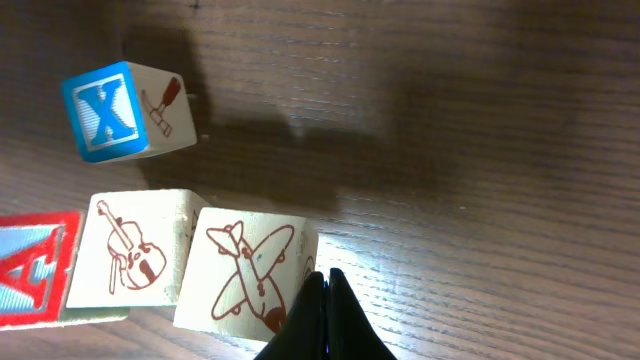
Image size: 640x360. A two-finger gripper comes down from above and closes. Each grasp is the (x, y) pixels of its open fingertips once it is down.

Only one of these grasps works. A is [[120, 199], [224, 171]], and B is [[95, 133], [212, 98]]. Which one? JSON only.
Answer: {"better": "B", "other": "slips"}

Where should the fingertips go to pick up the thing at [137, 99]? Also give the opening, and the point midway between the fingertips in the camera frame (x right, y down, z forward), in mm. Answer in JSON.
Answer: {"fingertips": [[155, 183], [166, 45]], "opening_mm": 56, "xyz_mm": [-63, -25, 130]}

